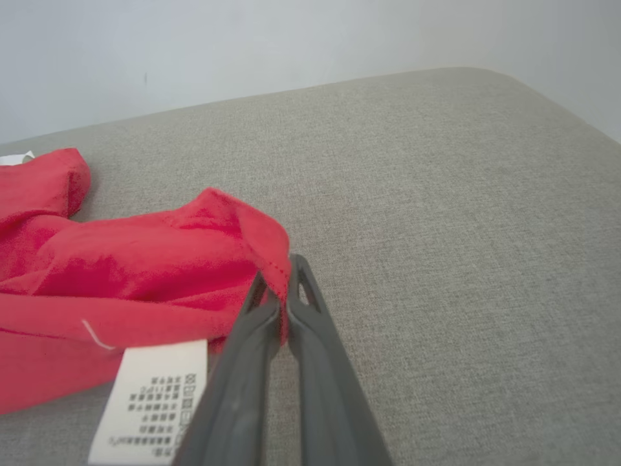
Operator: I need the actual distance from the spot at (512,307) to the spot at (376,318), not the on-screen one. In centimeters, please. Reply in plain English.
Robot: The direct distance between the spot at (512,307) and the spot at (376,318) works out to 6.4 cm.
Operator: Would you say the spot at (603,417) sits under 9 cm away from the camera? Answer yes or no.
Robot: no
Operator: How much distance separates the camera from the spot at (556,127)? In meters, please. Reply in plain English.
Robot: Relative to the camera, the spot at (556,127) sits at a depth of 0.270 m.
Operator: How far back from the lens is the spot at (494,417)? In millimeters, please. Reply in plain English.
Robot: The spot at (494,417) is at a depth of 121 mm.
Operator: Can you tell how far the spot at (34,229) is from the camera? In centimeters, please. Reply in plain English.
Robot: From the viewpoint of this photo, the spot at (34,229) is 18.0 cm away.
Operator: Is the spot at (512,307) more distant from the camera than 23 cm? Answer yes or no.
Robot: no
